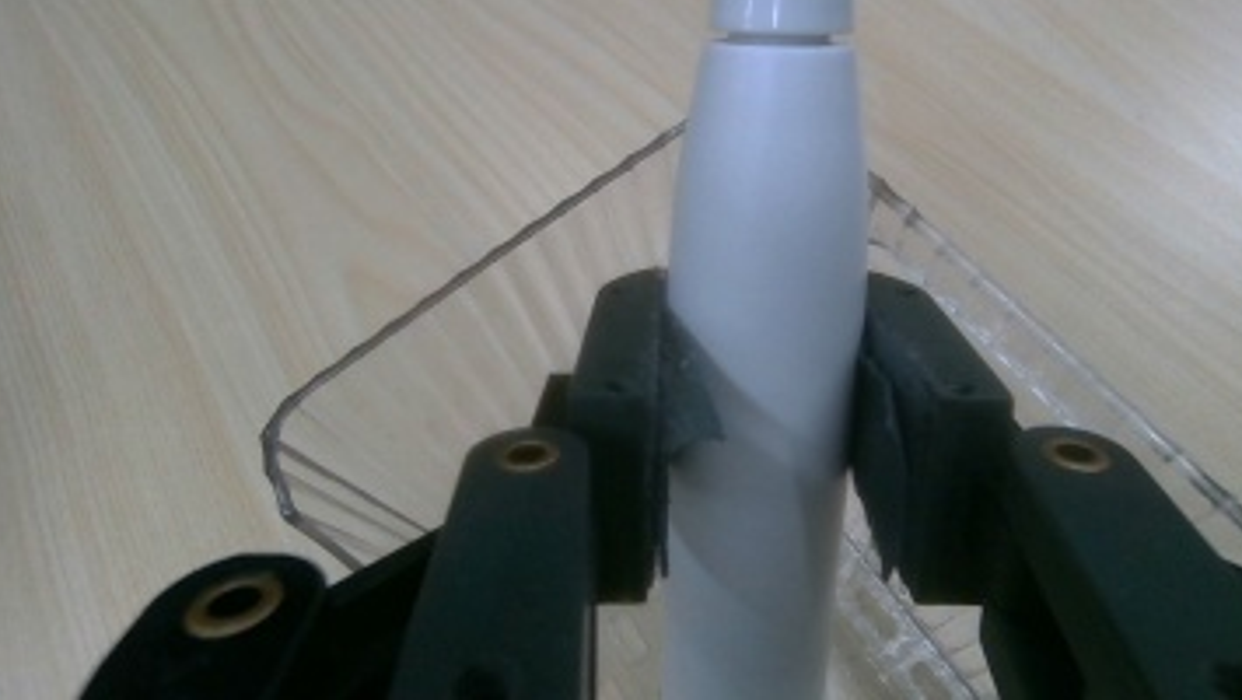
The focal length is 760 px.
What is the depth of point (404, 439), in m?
0.216
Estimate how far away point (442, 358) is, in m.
0.228
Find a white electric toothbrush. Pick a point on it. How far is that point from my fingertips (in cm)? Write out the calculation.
Where the fingertips would meet: pixel (744, 324), depth ~ 11.2 cm
White electric toothbrush: pixel (764, 285), depth ~ 8.4 cm
Forward = object depth - fingertip depth = 8.4 - 11.2 = -2.8 cm
Right of the fingertips ~ 0.0 cm
Down from the fingertips ~ -0.6 cm
Straight-line distance = sqrt(forward**2 + right**2 + down**2) = sqrt((-2.8)**2 + 0.0**2 + (-0.6)**2) = 2.9 cm
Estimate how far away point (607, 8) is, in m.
0.307
